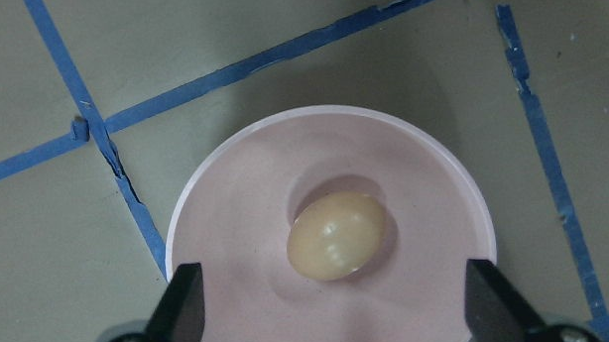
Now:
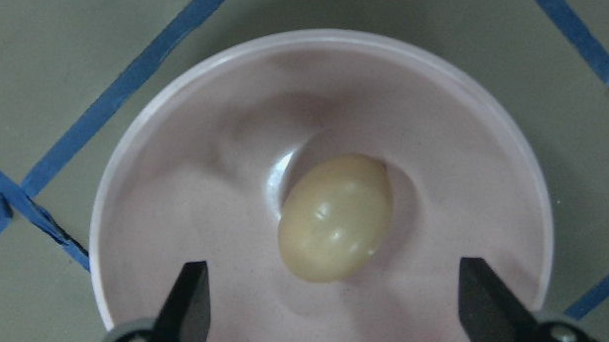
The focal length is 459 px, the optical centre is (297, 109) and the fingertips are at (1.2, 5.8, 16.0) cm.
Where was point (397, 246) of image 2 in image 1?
[368, 272]
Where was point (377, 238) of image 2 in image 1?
[361, 261]
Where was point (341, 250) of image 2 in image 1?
[332, 260]
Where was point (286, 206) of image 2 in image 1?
[304, 213]
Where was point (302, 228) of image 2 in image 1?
[311, 234]
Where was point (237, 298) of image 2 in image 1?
[239, 268]
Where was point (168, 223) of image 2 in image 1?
[217, 194]
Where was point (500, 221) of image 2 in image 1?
[456, 281]
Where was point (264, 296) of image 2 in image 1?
[258, 273]
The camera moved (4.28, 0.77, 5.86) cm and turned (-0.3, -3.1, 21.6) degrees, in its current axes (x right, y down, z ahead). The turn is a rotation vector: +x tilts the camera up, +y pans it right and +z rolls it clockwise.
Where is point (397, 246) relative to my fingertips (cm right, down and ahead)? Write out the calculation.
Match in image 1: (368, 272)
Lens distortion: small
Without the rotation = (368, 272) rotated by (0.3, 3.1, -21.6) degrees = (448, 229)
Disparity in x = 448 - 397 = 51 px
Pixels from centre = 448 - 297 = 151 px
Depth = (focal length * move right - pixels from centre * move ahead) / disparity = (459 * 4.28 - 151 * 5.86) / 51 = (1964.52 - 884.86) / 51 = 1079.66 / 51 = 21.2 cm
Right of the camera = (x - centre x) * depth / focal length = (397 - 297) * 21.2 / 459 = 4.6 cm
Down from the camera = (y - centre y) * depth / focal length = (246 - 109) * 21.2 / 459 = 6.3 cm
From the fingertips = (right, down, depth) - fingertips = (4.6, 6.3, 21.2) - (1.2, 5.8, 16.0) = (3.4, 0.5, 5.2) cm
Is that point where the fingertips would close? no
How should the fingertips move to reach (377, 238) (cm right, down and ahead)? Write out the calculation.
Match in image 1: (361, 261)
Lens distortion: small
Without the rotation = (361, 261) rotated by (0.3, 3.1, -21.6) degrees = (438, 221)
Disparity in x = 438 - 377 = 61 px
Pixels from centre = 438 - 297 = 141 px
Depth = (focal length * move right - pixels from centre * move ahead) / disparity = (459 * 4.28 - 141 * 5.86) / 61 = (1964.52 - 826.26) / 61 = 1138.26 / 61 = 18.7 cm
Right of the camera = (x - centre x) * depth / focal length = (377 - 297) * 18.7 / 459 = 3.3 cm
Down from the camera = (y - centre y) * depth / focal length = (238 - 109) * 18.7 / 459 = 5.3 cm
From the fingertips = (right, down, depth) - fingertips = (3.3, 5.3, 18.7) - (1.2, 5.8, 16.0) = (2.1, -0.5, 2.7) cm
Is that point where the fingertips would close? no
